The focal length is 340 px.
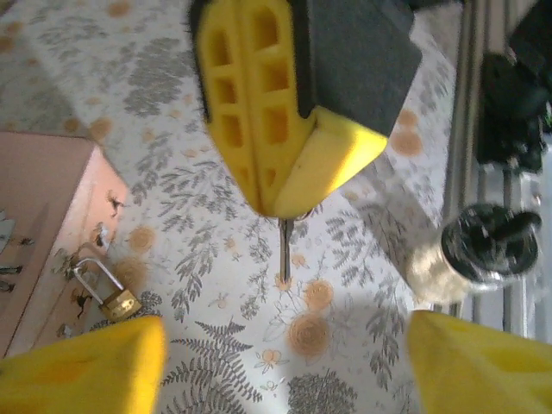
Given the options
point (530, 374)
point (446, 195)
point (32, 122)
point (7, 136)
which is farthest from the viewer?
point (32, 122)

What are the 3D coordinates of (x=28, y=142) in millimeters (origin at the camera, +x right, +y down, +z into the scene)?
(-241, -62, 319)

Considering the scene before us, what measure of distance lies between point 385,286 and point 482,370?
29.6cm

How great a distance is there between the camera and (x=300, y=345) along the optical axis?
1.050 feet

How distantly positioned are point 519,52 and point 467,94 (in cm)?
10.6

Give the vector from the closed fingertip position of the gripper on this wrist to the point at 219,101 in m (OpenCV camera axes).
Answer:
(-0.020, -0.067, 0.011)

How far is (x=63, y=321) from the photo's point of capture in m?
0.295

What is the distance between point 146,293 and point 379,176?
0.956 feet

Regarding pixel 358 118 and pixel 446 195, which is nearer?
pixel 358 118

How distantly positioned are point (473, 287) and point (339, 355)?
0.134 m

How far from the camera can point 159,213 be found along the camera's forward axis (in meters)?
0.381

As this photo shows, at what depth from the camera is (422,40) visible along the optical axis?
1.661 ft

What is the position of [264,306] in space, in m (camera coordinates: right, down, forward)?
(-0.015, 0.099, 0.336)

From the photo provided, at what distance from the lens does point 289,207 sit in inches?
4.02

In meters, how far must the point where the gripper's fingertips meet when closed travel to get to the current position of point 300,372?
0.247

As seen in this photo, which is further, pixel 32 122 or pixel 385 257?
pixel 32 122

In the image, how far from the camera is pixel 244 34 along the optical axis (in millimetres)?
88

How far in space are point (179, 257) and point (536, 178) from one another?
427 mm

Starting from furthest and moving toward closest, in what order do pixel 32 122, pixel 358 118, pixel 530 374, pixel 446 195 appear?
pixel 32 122, pixel 446 195, pixel 358 118, pixel 530 374

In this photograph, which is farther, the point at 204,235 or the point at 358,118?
the point at 204,235

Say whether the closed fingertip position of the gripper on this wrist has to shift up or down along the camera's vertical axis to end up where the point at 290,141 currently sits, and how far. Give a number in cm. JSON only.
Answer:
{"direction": "up", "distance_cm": 5.1}

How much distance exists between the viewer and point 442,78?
472 millimetres

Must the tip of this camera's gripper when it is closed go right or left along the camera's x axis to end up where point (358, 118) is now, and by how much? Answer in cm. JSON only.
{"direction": "right", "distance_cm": 1.9}

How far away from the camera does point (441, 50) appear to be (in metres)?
0.497

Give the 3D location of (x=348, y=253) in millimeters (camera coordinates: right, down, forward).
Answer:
(74, 49, 360)

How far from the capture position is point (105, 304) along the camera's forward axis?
0.311 m

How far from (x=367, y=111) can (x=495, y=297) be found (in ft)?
1.104
